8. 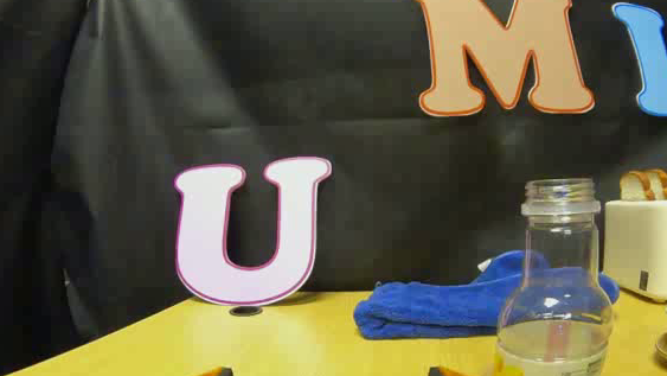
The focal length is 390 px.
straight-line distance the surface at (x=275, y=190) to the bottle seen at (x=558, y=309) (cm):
60
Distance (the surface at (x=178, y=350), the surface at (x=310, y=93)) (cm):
55
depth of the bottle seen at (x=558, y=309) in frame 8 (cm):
16
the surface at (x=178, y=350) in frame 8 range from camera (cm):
39
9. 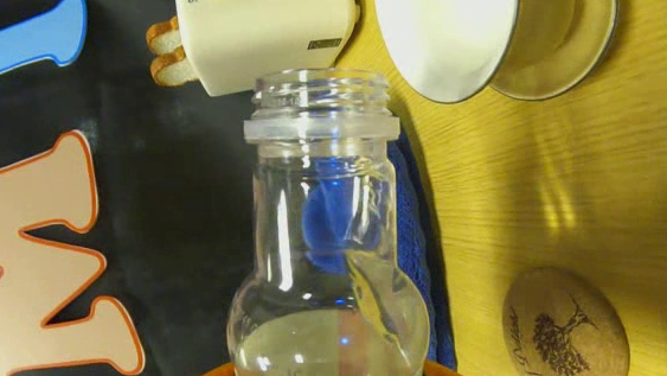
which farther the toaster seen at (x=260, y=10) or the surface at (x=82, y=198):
surface at (x=82, y=198)
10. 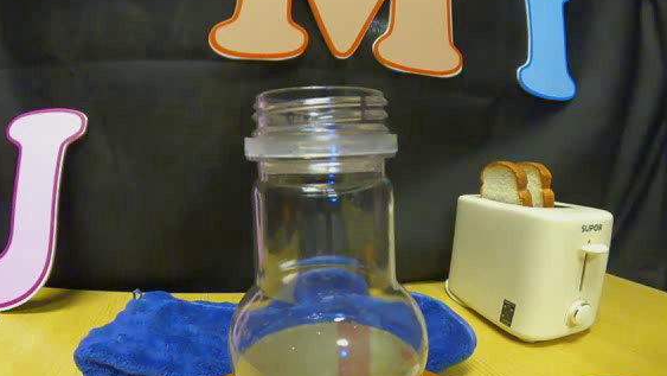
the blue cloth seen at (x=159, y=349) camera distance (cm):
25
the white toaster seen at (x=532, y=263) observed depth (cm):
33
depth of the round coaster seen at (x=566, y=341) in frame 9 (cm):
13
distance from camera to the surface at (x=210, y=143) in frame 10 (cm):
46
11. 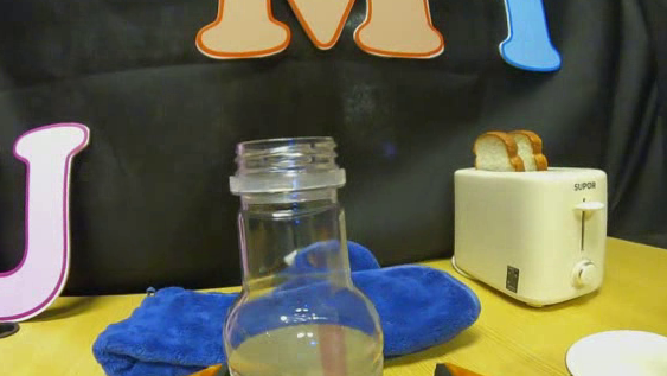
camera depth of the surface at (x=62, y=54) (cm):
39
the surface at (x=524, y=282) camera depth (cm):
34
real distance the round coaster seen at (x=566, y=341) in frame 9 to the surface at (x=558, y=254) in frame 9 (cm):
5
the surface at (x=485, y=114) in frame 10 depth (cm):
53
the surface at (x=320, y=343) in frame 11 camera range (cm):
11
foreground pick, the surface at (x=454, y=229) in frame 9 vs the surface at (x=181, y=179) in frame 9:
surface at (x=454, y=229) in frame 9
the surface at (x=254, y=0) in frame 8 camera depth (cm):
71
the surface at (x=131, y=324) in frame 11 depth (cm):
29
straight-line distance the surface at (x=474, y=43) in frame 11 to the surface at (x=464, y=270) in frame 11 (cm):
39
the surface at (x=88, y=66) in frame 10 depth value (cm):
39
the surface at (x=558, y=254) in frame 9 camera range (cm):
14
